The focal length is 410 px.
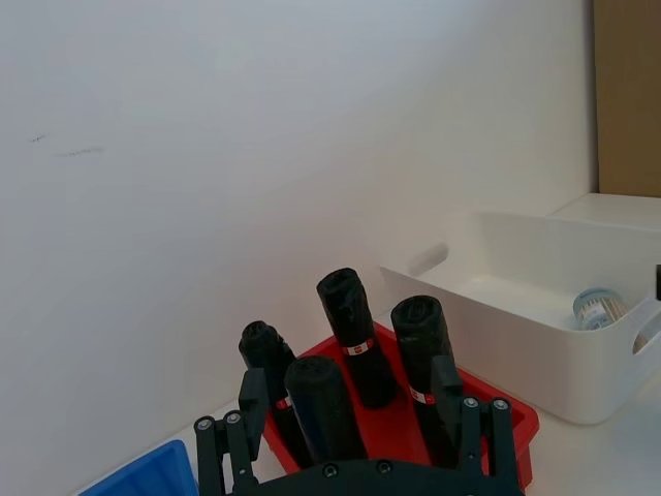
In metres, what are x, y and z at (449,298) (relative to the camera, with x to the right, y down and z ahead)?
(0.122, 0.059, 0.425)

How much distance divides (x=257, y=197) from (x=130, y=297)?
0.187m

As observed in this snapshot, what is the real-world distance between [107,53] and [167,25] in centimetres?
6.9

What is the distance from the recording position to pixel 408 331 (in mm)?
307

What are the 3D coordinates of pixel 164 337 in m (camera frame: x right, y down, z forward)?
(-0.201, 0.115, 0.487)

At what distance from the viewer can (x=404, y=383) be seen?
454 millimetres

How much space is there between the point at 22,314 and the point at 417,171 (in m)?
0.529

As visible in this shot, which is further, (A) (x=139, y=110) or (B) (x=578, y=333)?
(A) (x=139, y=110)

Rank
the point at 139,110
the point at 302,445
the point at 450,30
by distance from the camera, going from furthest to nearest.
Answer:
1. the point at 450,30
2. the point at 139,110
3. the point at 302,445

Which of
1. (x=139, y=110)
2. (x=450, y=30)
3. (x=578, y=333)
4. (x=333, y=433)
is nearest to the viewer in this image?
(x=333, y=433)

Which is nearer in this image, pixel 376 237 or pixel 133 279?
pixel 133 279

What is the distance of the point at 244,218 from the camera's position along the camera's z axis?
509mm

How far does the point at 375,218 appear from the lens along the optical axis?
1.978 ft

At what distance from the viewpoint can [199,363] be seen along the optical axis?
51.3 cm

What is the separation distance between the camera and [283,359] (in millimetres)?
364

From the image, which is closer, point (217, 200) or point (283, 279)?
point (217, 200)

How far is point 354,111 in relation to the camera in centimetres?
55.6

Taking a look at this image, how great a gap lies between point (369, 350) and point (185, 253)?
24.2cm

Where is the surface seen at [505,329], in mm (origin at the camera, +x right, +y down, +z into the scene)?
(160, 80, 374)

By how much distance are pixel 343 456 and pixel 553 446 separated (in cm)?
19.9

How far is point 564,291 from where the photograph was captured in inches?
20.80

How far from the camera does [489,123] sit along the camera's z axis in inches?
26.64

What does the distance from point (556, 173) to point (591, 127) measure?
0.132m
